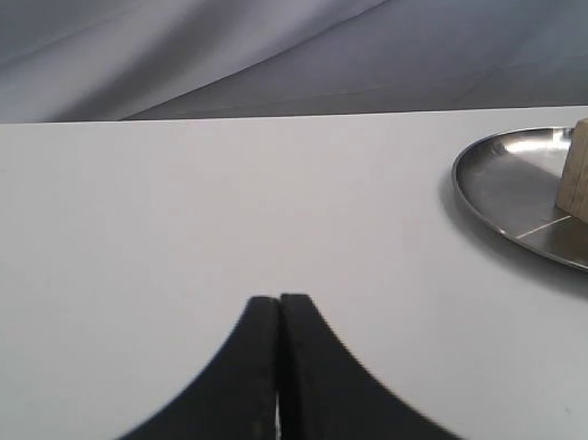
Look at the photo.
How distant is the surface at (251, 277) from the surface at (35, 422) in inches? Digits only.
6.5

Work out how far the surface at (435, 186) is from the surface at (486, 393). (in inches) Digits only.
9.3

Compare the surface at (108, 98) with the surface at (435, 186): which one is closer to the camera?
surface at (435, 186)

